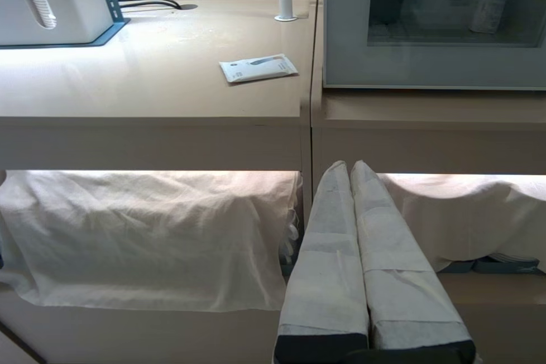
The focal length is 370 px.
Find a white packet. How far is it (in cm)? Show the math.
Position in the image: (269, 66)
Endpoints: (224, 73), (292, 63)
Size in pixels = sqrt((292 - 224)**2 + (73 - 63)**2) = 69 px
Physical size ~ 11.9 cm
Depth = focal length * physical size / size in pixels = 370 * 11.9 / 69 = 63.8 cm
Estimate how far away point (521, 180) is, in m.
0.790
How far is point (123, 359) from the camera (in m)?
1.073
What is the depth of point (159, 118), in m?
0.521
